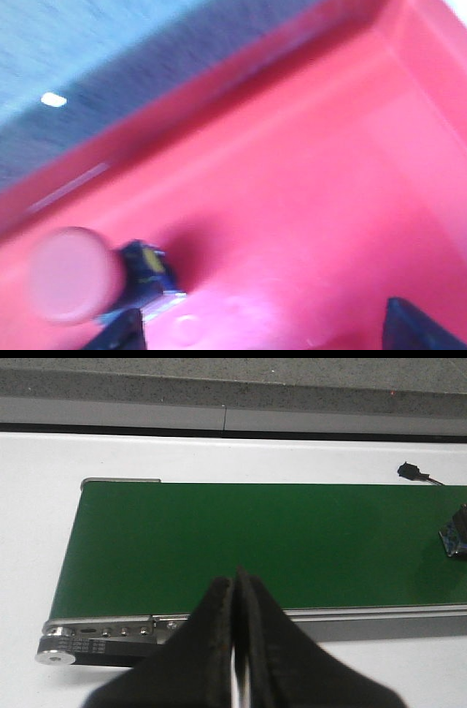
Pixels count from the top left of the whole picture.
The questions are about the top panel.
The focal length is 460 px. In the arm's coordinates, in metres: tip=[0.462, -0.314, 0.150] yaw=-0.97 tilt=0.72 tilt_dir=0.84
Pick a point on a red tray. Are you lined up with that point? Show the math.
Red tray: at (338, 168)
Where the gripper would land if lowered vertically: (294, 345)
Error right in the image ≈ 0.019 m
Error up in the image ≈ 0.091 m
Image right, in the arm's axes = (cos(yaw), sin(yaw)) = (cos(-0.97), sin(-0.97)) = (0.565, -0.825)
Image up, in the arm's axes = (-sin(yaw), cos(yaw)) = (0.825, 0.565)
Move = error right × image right + error up × image up = 0.019 × (0.565, -0.825) + 0.091 × (0.825, 0.565) = (0.086, 0.036) m
Goal = tip + move = (0.462, -0.314) + (0.086, 0.036) = (0.548, -0.278) m
Distance to move = √(0.086² + 0.036²) = 0.093 m
Lined up (within 0.02 m)? 0.093 ≥ 0.02, so no
